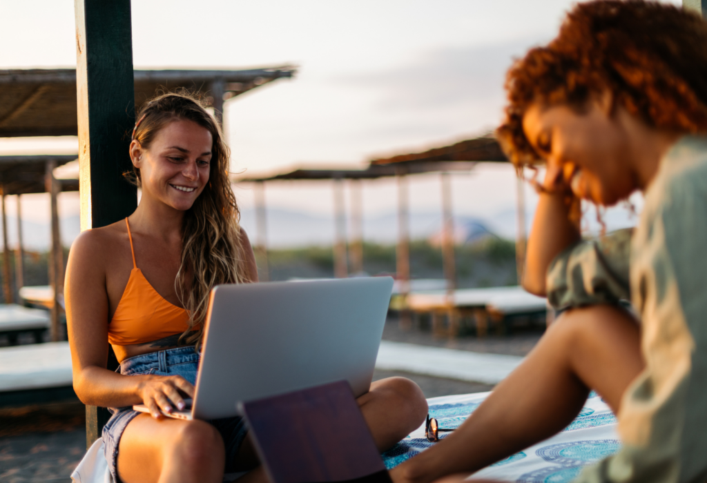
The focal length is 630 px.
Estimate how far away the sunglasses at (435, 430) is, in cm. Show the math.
Opposite edges: (426, 415), (454, 430)
Physical size ~ 11.1 cm
Size in pixels = sqrt((454 - 426)**2 + (430 - 415)**2) = 32 px
Distance = focal length * physical size / size in pixels = 630 * 11.1 / 32 = 218.5 cm
